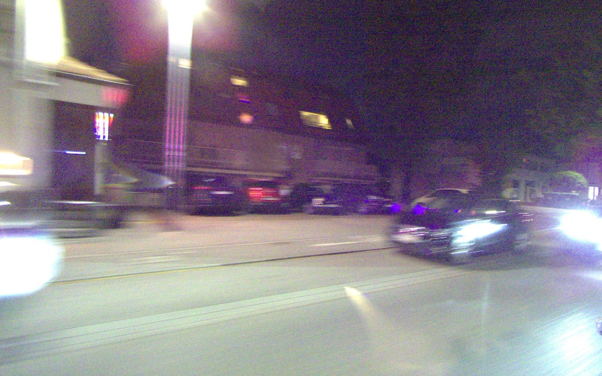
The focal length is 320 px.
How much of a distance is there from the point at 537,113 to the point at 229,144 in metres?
16.5

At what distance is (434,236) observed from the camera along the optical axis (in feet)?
21.4

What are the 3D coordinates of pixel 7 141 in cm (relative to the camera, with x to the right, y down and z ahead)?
(-603, -92, 659)

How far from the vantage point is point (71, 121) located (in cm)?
1165

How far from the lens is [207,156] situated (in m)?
20.7

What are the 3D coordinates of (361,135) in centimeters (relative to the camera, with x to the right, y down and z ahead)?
(506, -421, 2689)

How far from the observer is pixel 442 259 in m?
6.94

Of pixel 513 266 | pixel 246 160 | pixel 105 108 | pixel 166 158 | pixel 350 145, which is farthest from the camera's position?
pixel 350 145

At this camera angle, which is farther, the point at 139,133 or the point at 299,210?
the point at 139,133

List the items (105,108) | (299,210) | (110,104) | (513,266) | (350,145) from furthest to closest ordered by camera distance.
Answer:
(350,145)
(299,210)
(110,104)
(105,108)
(513,266)

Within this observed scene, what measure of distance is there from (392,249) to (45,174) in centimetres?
918

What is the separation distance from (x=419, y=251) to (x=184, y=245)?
5.10 metres

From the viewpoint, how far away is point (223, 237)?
8126mm

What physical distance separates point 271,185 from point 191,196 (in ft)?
11.7

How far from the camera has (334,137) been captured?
25.2 m

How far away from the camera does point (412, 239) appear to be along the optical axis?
6.76 m

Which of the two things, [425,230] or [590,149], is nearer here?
[425,230]

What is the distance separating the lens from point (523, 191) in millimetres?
41802

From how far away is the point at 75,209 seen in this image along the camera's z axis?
7.94m

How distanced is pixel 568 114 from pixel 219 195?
14331 millimetres

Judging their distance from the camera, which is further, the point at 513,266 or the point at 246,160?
the point at 246,160

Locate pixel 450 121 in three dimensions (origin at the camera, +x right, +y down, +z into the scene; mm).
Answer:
(9825, -4187, 21167)

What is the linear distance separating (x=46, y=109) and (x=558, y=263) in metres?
12.9
